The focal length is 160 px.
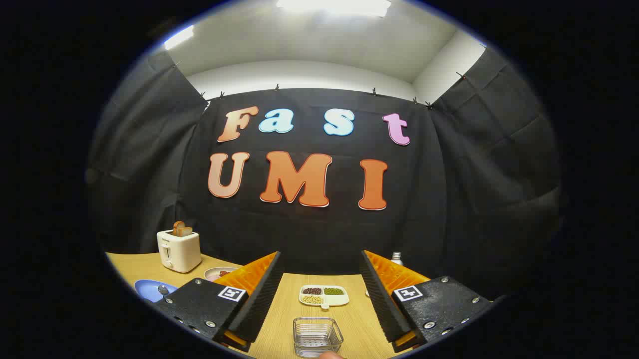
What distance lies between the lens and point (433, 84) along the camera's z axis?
97.2cm

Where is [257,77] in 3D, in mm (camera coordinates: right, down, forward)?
(-653, -1239, 1178)

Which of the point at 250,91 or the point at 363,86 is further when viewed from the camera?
the point at 363,86

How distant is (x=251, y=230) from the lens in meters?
0.731

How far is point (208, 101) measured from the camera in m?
0.967

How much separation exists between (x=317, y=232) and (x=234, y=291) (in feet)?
2.275

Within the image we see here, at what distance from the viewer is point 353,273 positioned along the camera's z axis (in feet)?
2.211

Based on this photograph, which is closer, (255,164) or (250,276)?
(250,276)

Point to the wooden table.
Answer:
[349,319]

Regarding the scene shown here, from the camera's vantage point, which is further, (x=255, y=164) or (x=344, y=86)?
(x=344, y=86)

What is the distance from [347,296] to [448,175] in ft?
2.922

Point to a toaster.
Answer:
(178, 250)

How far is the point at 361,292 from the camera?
0.418 meters

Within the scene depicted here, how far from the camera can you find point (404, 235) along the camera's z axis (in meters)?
0.734

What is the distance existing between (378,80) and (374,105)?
0.740 meters

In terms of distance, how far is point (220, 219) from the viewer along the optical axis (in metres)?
0.745

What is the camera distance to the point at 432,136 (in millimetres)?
822

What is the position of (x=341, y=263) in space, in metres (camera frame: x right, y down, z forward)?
(0.084, 0.418, 0.693)

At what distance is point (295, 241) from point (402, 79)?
2.063m
